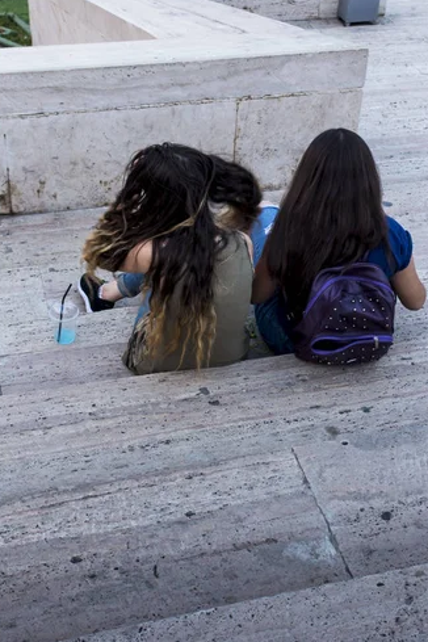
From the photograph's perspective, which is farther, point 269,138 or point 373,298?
point 269,138

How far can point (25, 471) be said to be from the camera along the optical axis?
274 cm

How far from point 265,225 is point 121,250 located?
1079mm

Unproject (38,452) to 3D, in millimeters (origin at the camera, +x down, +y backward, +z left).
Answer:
(447, -2847, 598)

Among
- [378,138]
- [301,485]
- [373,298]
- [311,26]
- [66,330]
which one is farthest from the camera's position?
[311,26]

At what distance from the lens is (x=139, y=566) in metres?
2.31

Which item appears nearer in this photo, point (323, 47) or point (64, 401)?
point (64, 401)

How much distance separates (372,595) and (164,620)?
0.51 meters

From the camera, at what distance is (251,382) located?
3254 mm

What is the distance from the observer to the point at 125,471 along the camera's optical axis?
274cm

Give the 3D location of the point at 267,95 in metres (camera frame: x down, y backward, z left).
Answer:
(-1.46, -5.32, -0.34)

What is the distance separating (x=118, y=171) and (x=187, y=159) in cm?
230

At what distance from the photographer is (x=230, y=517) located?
250 centimetres

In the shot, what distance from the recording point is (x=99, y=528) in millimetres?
2449

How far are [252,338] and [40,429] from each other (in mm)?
1323

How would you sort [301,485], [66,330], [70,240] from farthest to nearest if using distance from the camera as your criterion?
1. [70,240]
2. [66,330]
3. [301,485]

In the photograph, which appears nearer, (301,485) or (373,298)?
(301,485)

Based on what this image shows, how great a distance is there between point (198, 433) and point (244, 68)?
118 inches

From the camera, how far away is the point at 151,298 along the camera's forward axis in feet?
10.3

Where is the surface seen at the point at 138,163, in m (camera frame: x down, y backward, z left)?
(-0.58, -3.05, 0.28)

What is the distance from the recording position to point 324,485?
2.64 meters

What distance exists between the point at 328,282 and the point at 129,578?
1.37 metres

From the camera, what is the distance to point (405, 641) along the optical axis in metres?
1.89
